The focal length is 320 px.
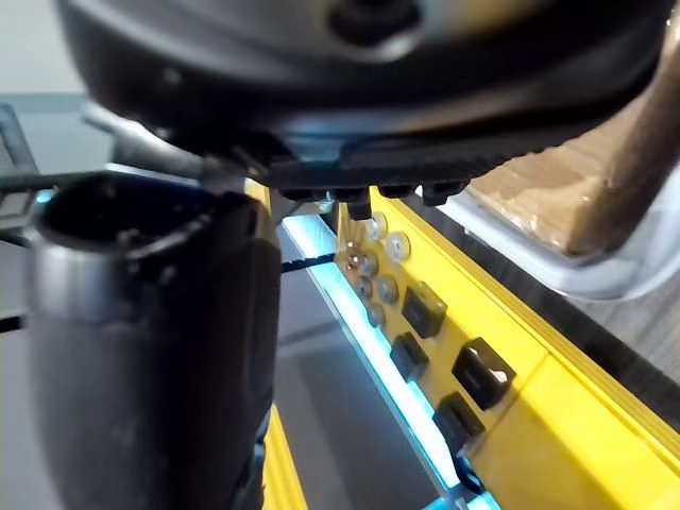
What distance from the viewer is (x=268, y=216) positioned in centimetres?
6.5

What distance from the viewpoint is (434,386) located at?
0.94 m

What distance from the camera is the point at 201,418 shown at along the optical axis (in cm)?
4.8

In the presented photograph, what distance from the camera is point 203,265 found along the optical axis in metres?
0.05

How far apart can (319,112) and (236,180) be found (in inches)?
0.87

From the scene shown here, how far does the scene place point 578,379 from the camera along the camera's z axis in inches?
23.53

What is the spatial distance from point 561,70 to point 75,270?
69 mm

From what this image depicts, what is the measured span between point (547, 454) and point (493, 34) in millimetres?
860

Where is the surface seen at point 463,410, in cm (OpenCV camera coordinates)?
(31.1, 39.8, 86.0)

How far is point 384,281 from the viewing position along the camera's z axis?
108.7 centimetres

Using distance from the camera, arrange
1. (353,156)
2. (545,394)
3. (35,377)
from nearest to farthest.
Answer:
(35,377)
(353,156)
(545,394)

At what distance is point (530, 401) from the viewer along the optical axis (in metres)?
0.69

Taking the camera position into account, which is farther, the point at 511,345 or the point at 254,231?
the point at 511,345

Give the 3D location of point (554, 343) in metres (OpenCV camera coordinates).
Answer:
(0.405, 0.162, 0.632)

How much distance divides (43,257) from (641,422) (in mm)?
756

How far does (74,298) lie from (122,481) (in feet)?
0.08

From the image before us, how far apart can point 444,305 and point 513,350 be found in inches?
7.93

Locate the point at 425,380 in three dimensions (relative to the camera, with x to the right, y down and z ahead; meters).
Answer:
(0.236, 0.360, 0.969)

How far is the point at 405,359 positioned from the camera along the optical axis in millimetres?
1001

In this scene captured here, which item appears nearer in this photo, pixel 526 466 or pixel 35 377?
pixel 35 377

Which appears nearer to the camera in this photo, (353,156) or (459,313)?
(353,156)

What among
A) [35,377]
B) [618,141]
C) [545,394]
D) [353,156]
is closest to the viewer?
[35,377]

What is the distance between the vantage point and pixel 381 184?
0.08 meters
